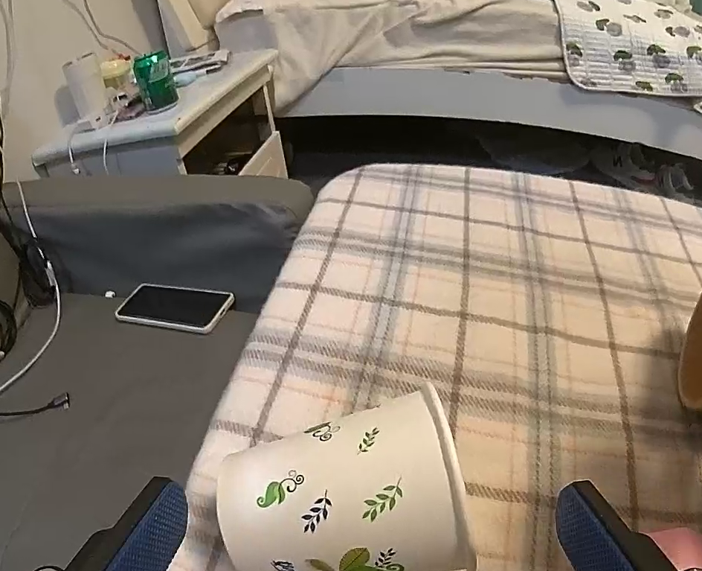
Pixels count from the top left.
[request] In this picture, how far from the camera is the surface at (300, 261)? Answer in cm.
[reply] Depth: 31 cm.
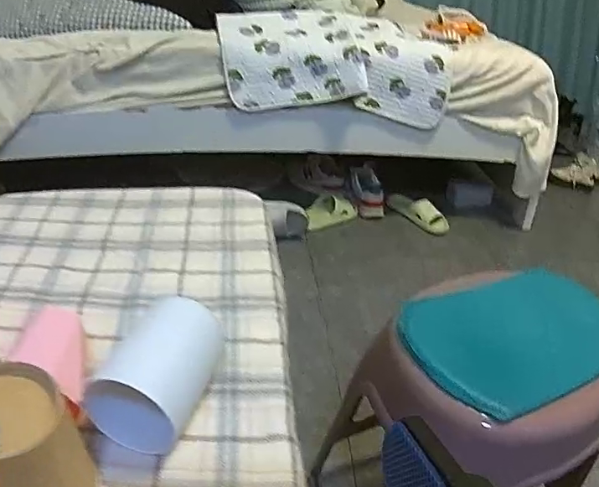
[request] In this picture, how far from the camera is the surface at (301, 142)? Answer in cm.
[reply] Depth: 146 cm.
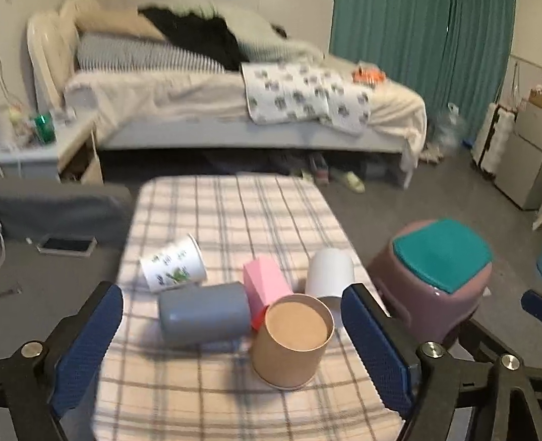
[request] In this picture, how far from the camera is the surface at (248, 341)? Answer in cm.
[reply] Depth: 37 cm.
